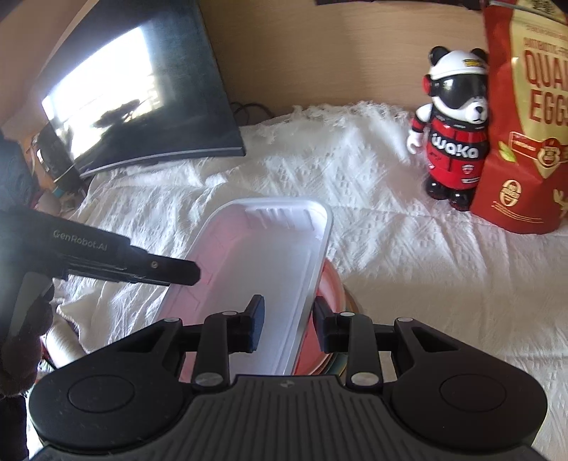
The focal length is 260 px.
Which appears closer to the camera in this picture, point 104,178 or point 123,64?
point 123,64

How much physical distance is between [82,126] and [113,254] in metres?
0.696

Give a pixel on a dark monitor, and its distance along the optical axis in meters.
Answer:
[142, 99], 0.426 meters

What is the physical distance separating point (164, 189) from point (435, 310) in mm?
544

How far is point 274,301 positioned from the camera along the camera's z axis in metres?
0.177

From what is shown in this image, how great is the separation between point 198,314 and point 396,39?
448mm

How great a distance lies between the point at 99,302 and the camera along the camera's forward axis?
17.00 inches

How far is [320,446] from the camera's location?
0.037 meters

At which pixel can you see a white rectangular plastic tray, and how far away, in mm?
[270,255], 203 mm

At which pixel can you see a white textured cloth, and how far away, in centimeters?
(408, 270), 32.9 centimeters

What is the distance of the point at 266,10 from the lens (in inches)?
12.99

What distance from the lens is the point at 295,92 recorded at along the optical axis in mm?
457

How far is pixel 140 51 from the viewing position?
336 millimetres

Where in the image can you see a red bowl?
[328, 284]

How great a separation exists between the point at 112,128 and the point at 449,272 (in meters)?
0.762

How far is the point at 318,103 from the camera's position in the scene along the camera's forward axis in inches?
17.97

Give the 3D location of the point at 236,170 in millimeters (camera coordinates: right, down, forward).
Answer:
(-93, -121, 475)

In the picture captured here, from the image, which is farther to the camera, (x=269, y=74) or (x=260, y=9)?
(x=269, y=74)

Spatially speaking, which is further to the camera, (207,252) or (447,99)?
(447,99)

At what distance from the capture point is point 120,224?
532 millimetres

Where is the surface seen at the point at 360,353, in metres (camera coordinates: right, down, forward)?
(0.021, 0.033, 0.067)

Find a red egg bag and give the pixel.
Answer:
[525,135]
